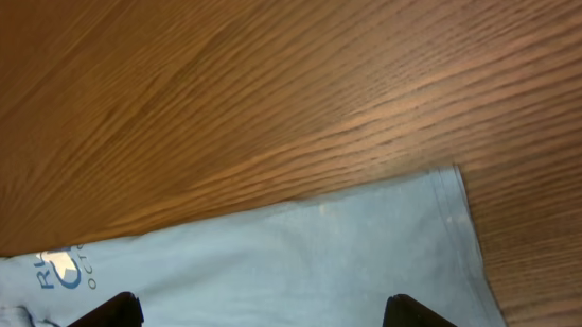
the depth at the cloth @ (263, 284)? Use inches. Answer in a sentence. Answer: The distance from the camera to the cloth @ (263, 284) comes out to 12.4 in.
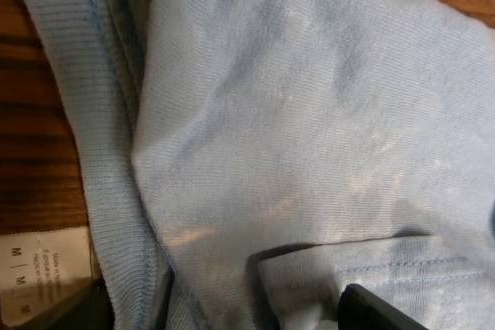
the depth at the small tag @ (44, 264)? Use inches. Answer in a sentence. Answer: The distance from the camera to the small tag @ (44, 264) comes out to 3.5 in.
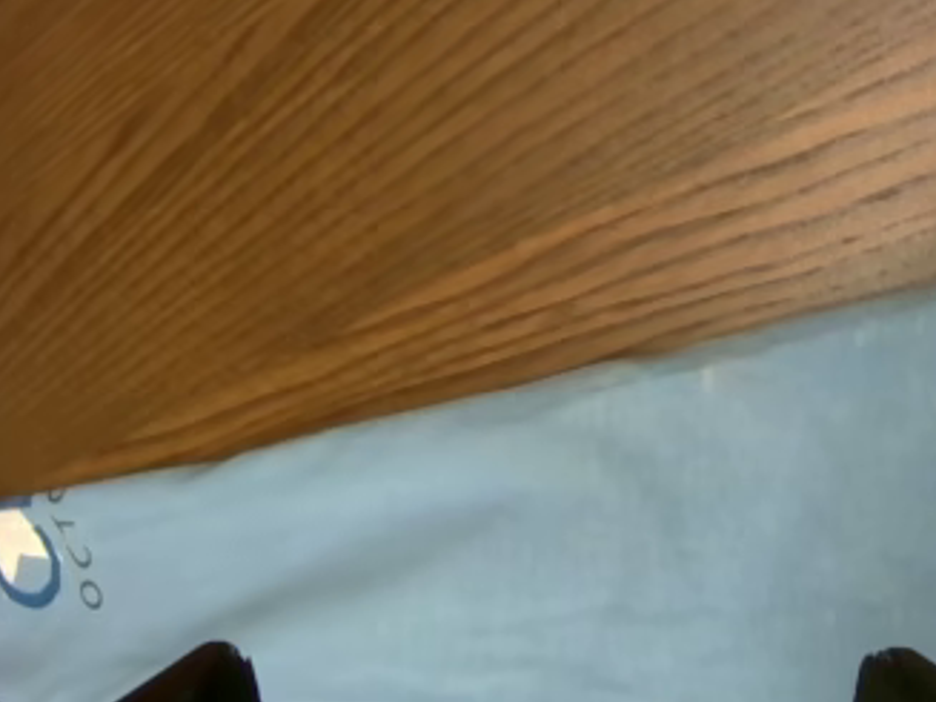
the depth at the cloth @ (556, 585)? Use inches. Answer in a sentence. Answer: The distance from the camera to the cloth @ (556, 585) comes out to 12.3 in.
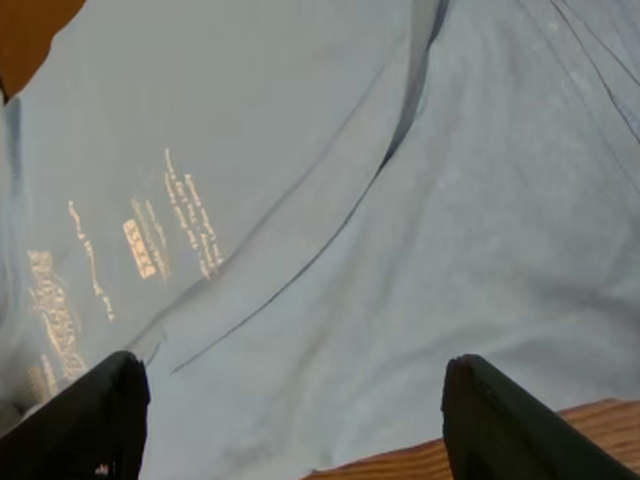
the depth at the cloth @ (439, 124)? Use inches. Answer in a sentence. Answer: The distance from the camera to the cloth @ (439, 124) comes out to 10.1 in.
